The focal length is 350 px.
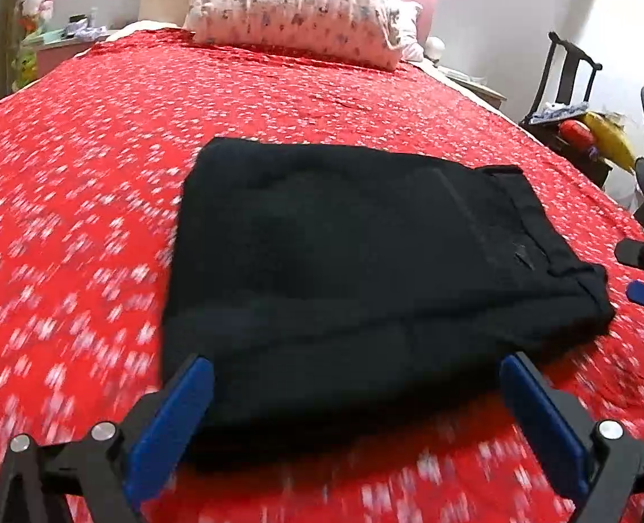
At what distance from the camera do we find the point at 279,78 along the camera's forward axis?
27.16 inches

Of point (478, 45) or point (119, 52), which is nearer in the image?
point (119, 52)

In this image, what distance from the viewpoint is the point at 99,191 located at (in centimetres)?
26.4

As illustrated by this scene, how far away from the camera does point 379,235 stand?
0.214 metres

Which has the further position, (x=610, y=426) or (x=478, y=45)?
(x=478, y=45)

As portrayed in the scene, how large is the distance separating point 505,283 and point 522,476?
4.30 inches

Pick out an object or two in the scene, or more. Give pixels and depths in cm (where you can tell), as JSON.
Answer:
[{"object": "red flowered bedspread", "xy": [46, 242]}, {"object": "flowered pillow", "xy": [297, 20], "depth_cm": 88.8}, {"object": "black pants", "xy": [359, 264], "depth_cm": 19.2}]

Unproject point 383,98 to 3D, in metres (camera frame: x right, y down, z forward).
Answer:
(0.131, -0.364, 0.712)

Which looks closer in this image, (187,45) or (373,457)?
(373,457)

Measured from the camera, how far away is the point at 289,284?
6.91 inches

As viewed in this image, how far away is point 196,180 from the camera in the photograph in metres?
0.210

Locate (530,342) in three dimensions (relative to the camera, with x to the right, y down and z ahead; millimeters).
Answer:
(99, 39, 143)

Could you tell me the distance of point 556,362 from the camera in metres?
0.190

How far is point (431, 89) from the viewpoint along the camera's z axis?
100.0 cm

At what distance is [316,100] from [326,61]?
0.520 m

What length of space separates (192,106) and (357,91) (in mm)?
407

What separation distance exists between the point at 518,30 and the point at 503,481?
98.27 inches

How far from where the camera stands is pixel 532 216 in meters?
0.275
